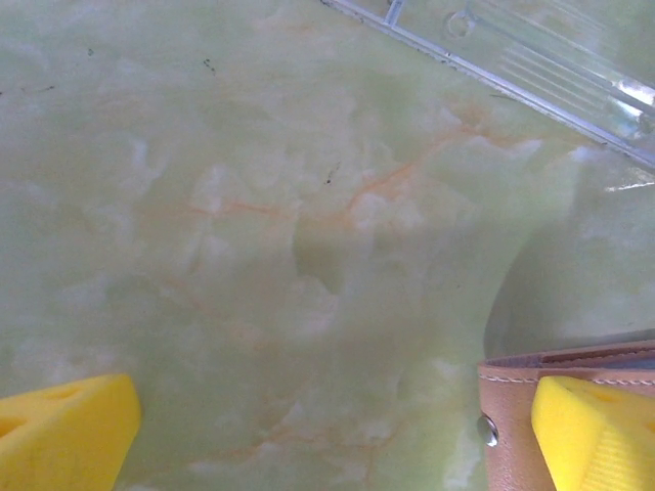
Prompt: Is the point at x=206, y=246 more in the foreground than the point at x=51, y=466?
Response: no

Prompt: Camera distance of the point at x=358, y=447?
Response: 10.0 centimetres

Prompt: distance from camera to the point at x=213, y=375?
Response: 9.7 centimetres

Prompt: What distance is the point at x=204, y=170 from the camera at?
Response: 10.1 centimetres

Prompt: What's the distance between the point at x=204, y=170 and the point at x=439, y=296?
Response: 6.9 centimetres

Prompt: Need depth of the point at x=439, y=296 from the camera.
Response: 10.5 centimetres

